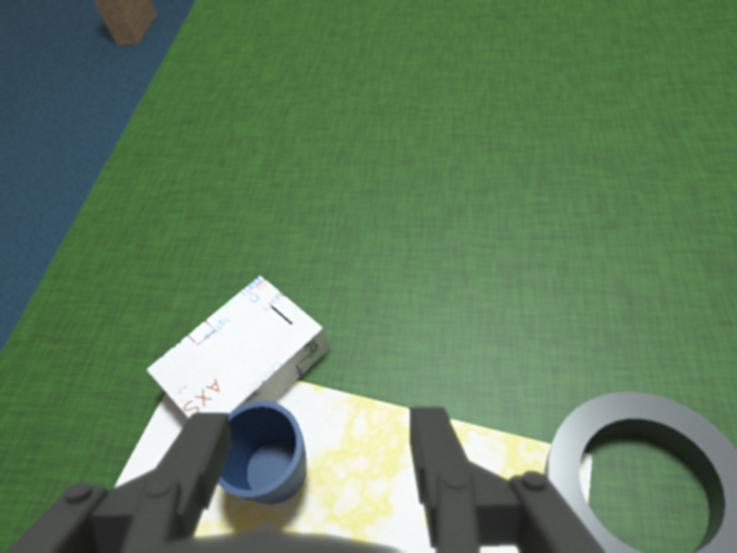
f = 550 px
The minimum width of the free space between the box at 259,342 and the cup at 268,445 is 1.1 centimeters.
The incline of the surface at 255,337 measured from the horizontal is 0 degrees.
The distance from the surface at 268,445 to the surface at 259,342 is 7.0 centimeters.
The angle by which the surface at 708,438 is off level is 0 degrees.
